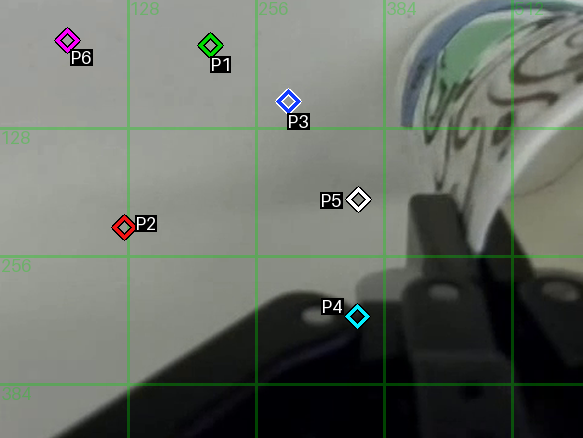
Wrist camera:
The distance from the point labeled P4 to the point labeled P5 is 16 cm.
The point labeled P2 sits 28 cm from the camera.
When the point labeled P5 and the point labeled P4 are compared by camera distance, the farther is the point labeled P5.
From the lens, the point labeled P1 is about 25 cm away.
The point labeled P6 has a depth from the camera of 25 cm.
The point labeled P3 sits 26 cm from the camera.
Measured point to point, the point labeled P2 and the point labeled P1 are 7 cm apart.
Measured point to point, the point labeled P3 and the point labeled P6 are 7 cm apart.
